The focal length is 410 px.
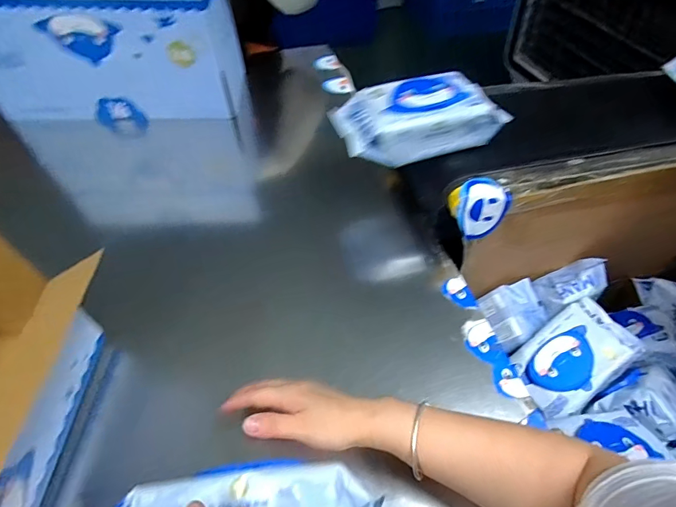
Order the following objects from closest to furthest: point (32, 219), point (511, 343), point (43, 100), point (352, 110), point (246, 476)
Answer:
1. point (246, 476)
2. point (352, 110)
3. point (511, 343)
4. point (43, 100)
5. point (32, 219)

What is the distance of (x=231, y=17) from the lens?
2.761 ft

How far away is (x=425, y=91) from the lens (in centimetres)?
55.7

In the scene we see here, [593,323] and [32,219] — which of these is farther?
[32,219]

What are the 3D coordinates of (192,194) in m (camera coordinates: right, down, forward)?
(-0.347, -0.143, 1.038)

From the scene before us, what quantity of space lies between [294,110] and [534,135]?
694mm

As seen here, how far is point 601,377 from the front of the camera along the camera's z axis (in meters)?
0.548

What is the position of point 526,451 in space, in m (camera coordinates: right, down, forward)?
(0.158, 0.166, 0.334)

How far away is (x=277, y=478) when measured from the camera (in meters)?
0.329

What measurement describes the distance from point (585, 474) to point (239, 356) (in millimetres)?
579

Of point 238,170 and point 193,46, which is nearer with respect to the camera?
point 193,46

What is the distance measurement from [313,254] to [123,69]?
1.530 ft

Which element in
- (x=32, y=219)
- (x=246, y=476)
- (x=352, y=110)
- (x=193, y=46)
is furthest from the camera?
(x=32, y=219)

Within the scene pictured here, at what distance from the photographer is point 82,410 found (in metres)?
0.482

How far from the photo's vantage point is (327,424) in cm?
36.9

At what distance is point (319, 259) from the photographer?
0.831 meters

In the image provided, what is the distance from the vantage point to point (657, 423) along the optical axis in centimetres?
51.6

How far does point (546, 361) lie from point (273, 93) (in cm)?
97.6

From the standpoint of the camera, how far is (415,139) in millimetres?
543

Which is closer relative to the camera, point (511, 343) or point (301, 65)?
point (511, 343)

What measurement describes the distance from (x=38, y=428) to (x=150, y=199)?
0.718 metres

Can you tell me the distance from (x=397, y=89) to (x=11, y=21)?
0.626 meters

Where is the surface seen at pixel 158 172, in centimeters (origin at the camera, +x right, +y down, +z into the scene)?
(-40.7, -18.5, 99.5)
